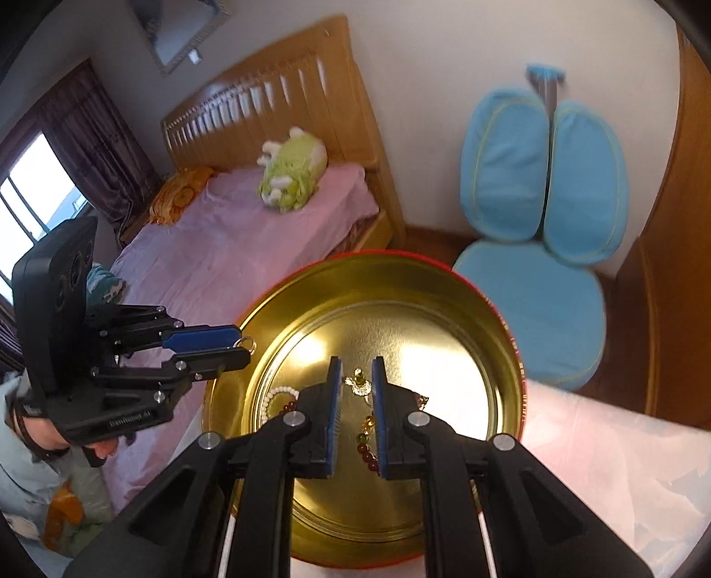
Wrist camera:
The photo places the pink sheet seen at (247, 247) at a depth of 34.1 inches.
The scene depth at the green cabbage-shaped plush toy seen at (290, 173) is 31.3 inches.
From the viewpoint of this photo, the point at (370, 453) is 8.5 inches away.
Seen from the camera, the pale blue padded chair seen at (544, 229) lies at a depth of 22.6 inches.
